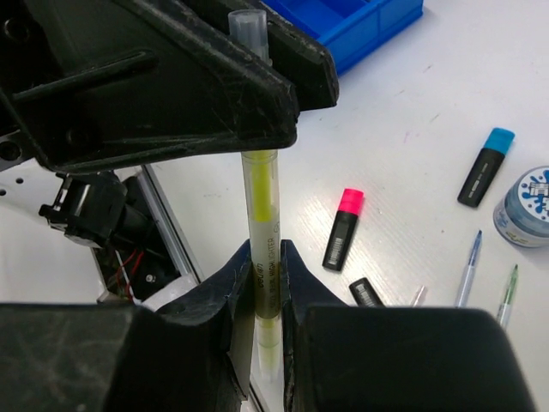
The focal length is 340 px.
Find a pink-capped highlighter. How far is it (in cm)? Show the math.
Position in the image: (352, 202)
Edges: (331, 268), (355, 190)
Apparent span = √((355 − 331)² + (268 − 190)²) = 82 px
Actual span ≈ 10.3 cm
Distance = focal length × actual span ÷ apparent span = 340 × 10.3 ÷ 82 = 42.7 cm
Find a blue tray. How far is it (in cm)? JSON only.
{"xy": [352, 27], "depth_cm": 45.9}
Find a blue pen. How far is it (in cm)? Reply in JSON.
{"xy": [467, 278], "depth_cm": 36.2}
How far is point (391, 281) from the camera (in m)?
0.39
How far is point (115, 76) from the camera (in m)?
0.08
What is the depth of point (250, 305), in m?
0.08
